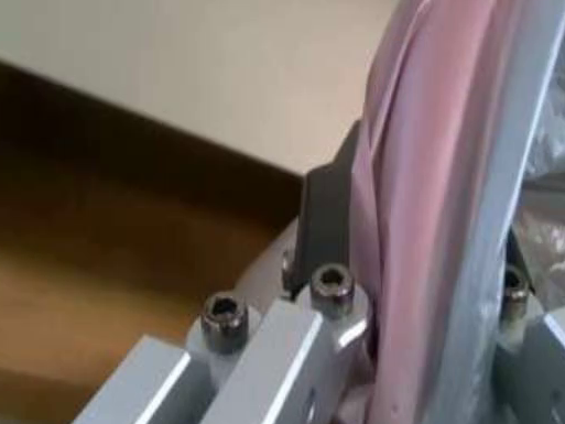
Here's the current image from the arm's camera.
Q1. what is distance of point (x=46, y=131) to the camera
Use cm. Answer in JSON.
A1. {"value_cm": 59.1}

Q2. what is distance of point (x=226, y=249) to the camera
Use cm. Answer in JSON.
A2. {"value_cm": 60.5}

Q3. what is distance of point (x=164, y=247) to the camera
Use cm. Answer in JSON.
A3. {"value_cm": 56.9}

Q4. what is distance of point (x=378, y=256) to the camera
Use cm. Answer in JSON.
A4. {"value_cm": 10.6}

